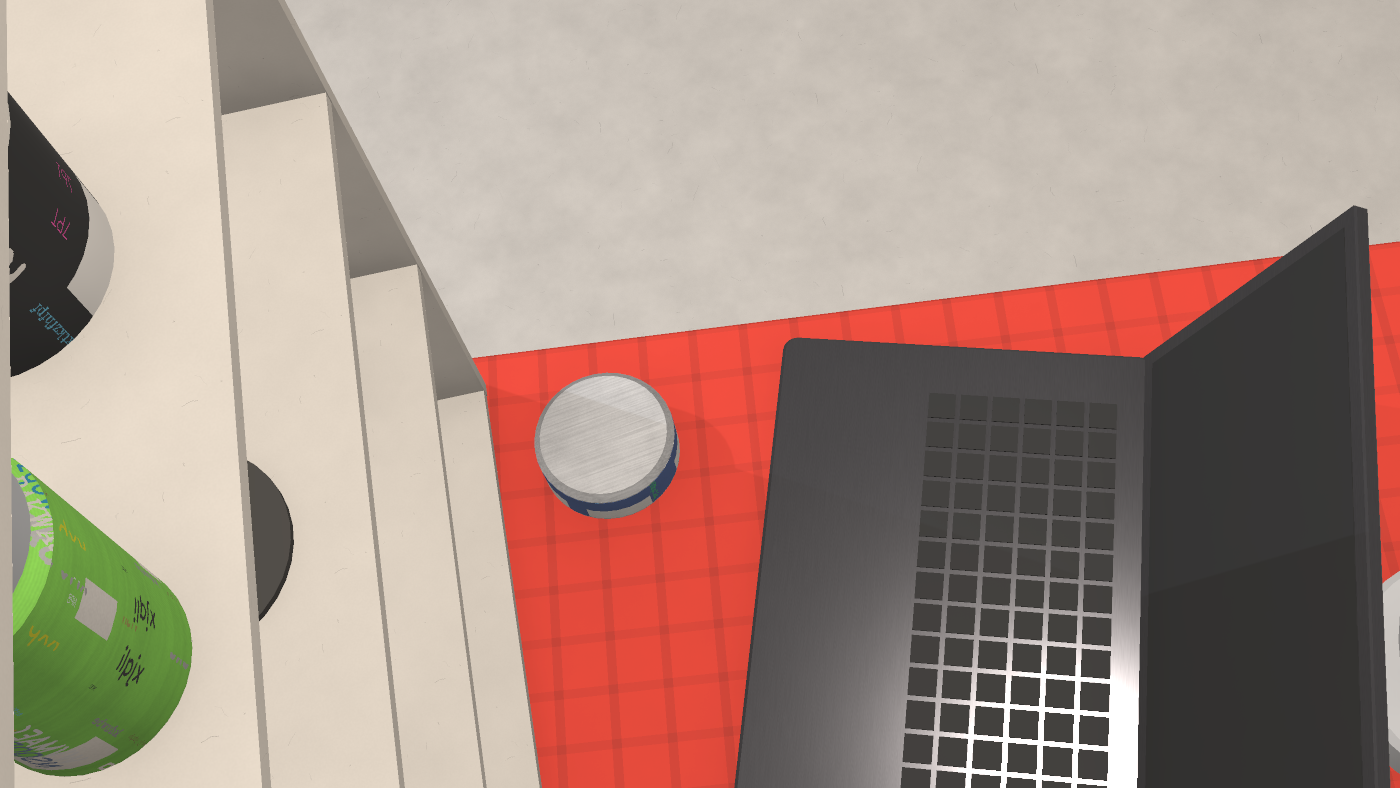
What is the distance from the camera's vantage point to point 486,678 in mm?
1027

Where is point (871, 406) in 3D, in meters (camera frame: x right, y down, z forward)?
(0.104, 0.008, 1.068)

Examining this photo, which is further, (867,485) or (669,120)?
(669,120)

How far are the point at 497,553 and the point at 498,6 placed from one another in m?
1.240

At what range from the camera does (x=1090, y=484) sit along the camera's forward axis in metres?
1.030

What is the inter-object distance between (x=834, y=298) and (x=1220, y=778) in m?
1.101

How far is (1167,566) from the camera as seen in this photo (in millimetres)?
978

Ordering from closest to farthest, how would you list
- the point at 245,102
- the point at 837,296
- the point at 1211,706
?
the point at 245,102
the point at 1211,706
the point at 837,296

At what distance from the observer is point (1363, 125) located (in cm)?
195.1

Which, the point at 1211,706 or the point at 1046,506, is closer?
the point at 1211,706

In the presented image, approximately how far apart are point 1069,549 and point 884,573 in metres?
0.107

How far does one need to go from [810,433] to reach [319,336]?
387 mm

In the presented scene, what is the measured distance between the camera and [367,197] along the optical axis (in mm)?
893

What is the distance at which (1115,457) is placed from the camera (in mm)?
1036

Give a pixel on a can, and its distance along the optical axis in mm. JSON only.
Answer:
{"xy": [607, 445], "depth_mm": 1051}

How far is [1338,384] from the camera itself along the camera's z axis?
2.821 feet

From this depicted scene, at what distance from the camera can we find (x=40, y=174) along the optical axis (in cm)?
53.4

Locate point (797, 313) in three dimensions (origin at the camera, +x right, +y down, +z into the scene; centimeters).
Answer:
(10.7, -8.8, 193.2)
